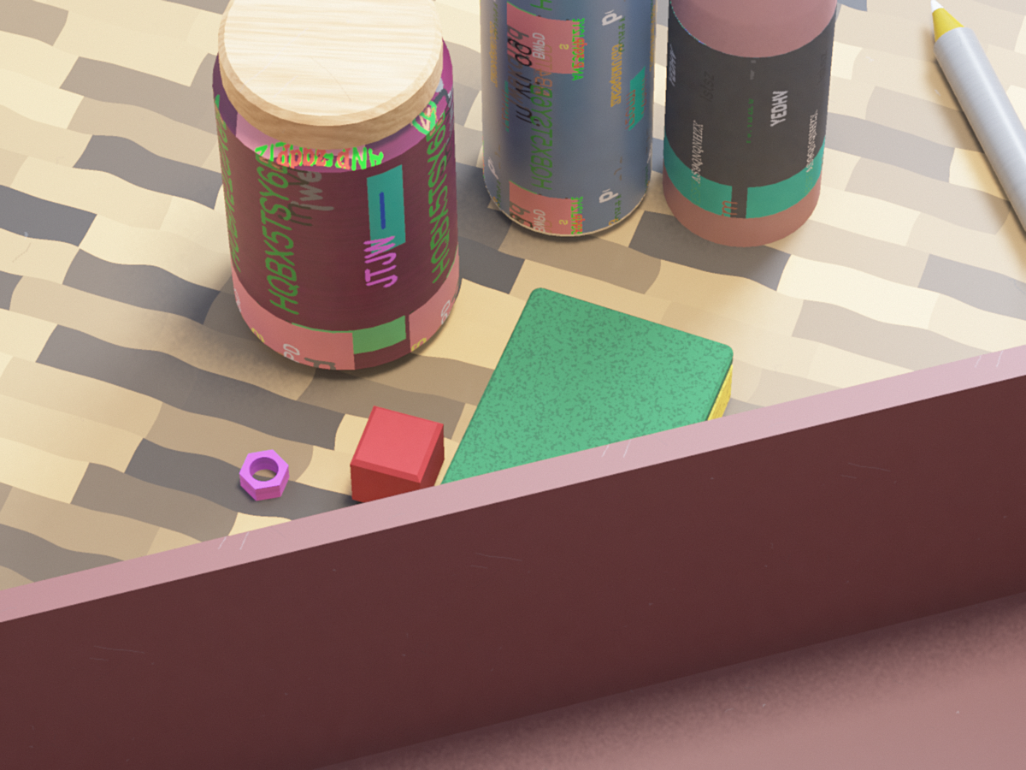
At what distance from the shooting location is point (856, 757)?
3.959 feet

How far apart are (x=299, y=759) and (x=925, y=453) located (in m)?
0.199

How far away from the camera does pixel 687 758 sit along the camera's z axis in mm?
1207

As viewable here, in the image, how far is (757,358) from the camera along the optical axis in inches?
50.75

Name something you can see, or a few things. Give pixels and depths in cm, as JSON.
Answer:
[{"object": "jar", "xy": [339, 174], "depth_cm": 120.0}]

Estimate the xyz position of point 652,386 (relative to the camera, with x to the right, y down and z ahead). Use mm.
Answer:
(42, 0, 1253)

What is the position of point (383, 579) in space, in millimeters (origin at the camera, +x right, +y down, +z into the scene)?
(-35, 52, 1133)

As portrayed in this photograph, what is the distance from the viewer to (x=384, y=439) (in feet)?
4.091

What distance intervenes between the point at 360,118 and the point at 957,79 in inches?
9.38

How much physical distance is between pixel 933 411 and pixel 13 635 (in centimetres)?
25.5

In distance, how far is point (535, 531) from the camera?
113.5cm

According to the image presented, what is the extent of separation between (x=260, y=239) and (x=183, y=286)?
0.073 meters

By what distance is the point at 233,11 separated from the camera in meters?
1.207

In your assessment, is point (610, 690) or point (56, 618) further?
point (610, 690)

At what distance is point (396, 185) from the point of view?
1213 millimetres

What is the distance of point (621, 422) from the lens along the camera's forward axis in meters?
1.246

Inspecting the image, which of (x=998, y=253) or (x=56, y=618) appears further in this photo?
(x=998, y=253)

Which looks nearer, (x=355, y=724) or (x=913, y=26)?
(x=355, y=724)
